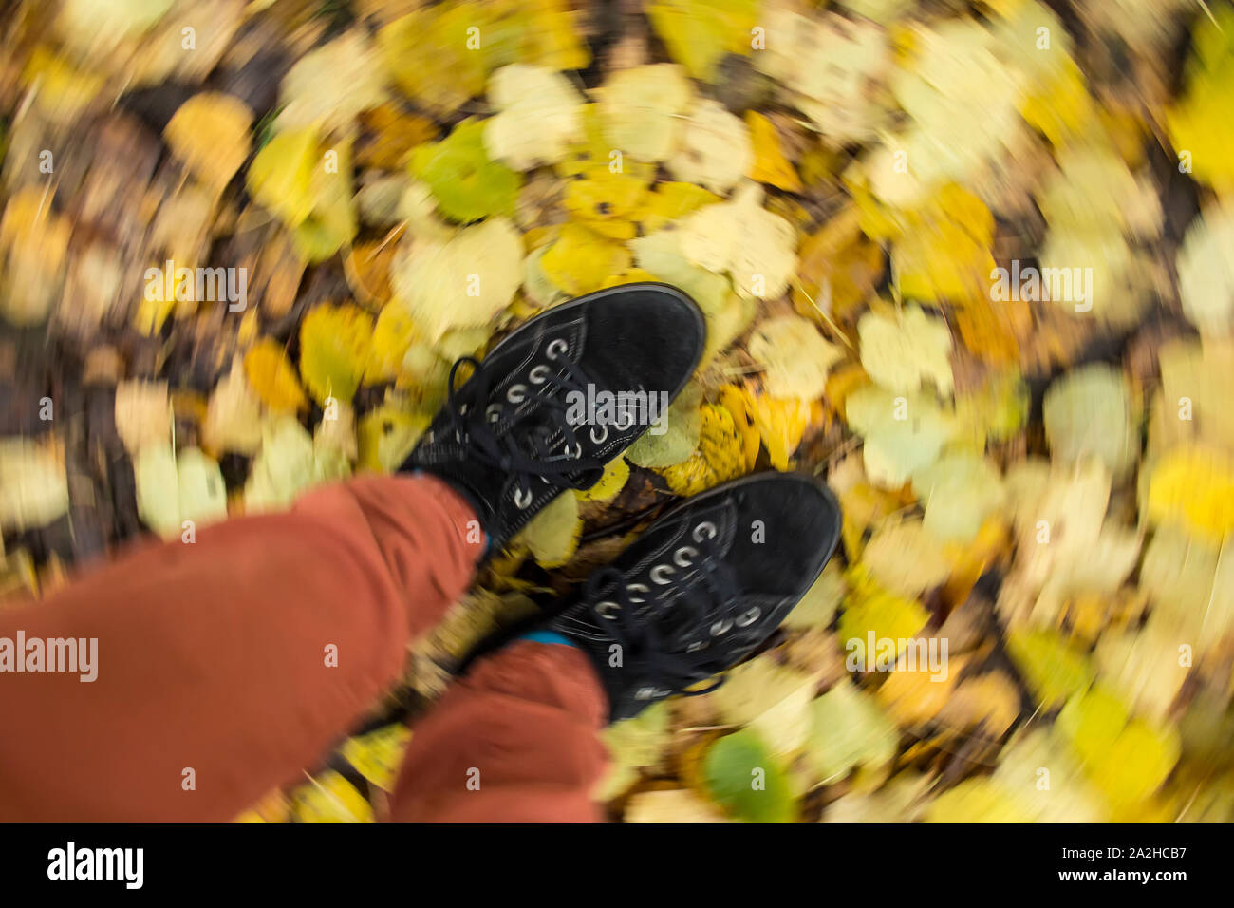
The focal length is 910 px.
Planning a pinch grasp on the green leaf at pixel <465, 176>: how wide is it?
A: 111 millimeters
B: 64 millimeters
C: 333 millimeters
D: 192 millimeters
B
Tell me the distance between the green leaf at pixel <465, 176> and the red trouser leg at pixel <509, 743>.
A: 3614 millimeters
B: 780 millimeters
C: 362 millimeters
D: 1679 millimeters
C
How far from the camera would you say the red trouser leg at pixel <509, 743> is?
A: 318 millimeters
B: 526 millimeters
B
